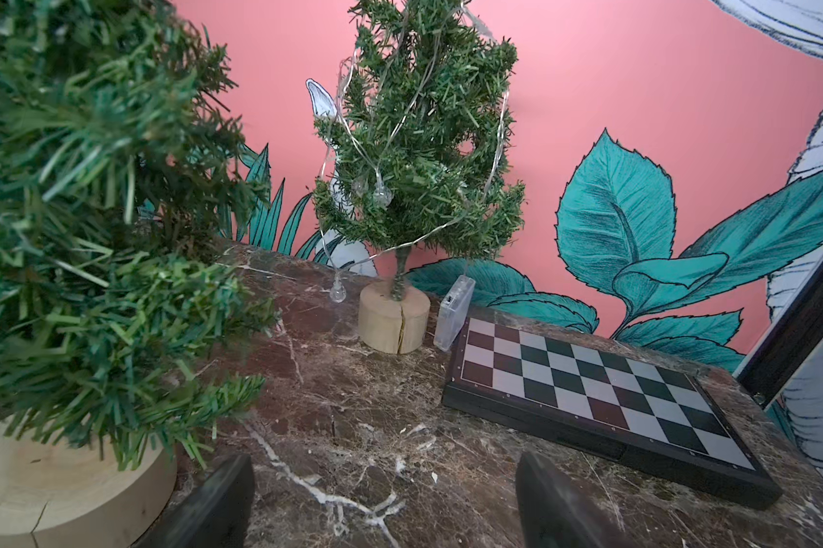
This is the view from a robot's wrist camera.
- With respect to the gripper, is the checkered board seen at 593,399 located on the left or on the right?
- right
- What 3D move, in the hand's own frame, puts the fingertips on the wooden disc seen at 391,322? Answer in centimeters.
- right by 1.2 cm, down by 12.7 cm, forward by 27.7 cm
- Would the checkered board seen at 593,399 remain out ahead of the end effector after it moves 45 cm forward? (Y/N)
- N
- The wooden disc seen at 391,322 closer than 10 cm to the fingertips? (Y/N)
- N
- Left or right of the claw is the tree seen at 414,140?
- right
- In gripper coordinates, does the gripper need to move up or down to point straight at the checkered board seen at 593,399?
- down
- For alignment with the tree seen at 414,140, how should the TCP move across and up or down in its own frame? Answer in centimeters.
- right by 3.1 cm, up by 6.6 cm
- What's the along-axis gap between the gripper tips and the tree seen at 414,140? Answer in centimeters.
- about 27.3 cm
